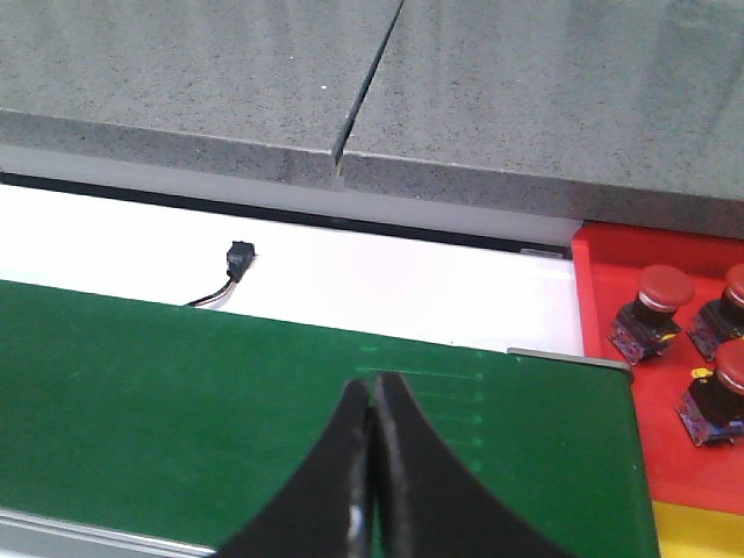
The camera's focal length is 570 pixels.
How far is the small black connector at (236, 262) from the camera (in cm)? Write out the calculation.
Physical span ≈ 3.4 cm
Edges: (230, 276), (246, 243)
Span in the image = √((246 - 230)² + (276 - 243)²) = 37 px
Distance from the camera = focal length · physical span / span in the image = 570 · 3.4 / 37 = 52.4 cm
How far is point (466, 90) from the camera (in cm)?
56.7
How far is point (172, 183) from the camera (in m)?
0.566
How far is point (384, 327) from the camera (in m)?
0.474
